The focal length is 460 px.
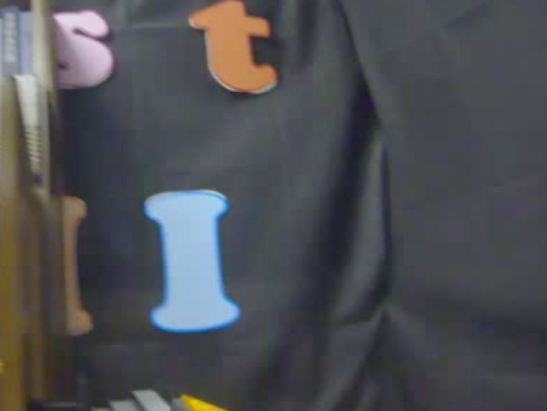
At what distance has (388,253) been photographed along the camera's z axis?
3.372 feet

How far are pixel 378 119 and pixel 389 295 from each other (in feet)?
1.535

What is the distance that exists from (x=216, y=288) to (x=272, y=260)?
0.445 ft

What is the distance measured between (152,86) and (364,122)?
0.526m

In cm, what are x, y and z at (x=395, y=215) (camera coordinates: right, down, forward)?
(29.1, 2.2, 103.1)

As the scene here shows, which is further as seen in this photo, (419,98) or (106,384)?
(419,98)

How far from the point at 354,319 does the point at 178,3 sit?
94.4cm

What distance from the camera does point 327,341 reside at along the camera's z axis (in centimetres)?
94.3

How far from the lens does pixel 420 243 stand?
95.9cm

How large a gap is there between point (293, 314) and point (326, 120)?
495 mm

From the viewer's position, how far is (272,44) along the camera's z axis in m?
1.122

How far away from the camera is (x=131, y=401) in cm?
62.7

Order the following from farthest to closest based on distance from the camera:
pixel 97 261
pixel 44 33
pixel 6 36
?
pixel 97 261
pixel 6 36
pixel 44 33

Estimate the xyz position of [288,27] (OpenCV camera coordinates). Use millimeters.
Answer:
(85, -523, 1152)

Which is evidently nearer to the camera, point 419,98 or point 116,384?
point 116,384

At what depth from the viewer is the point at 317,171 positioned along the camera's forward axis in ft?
3.347

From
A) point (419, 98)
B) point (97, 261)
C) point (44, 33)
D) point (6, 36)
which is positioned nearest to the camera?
point (44, 33)

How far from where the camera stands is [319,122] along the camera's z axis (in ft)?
3.504

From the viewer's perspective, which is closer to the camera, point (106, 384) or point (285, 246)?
point (106, 384)

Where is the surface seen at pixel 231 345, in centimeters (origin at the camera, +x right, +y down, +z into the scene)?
(-6.5, 30.6, 85.9)

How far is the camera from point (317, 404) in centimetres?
89.6

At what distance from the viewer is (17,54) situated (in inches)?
25.77

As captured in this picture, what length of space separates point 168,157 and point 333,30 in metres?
0.669
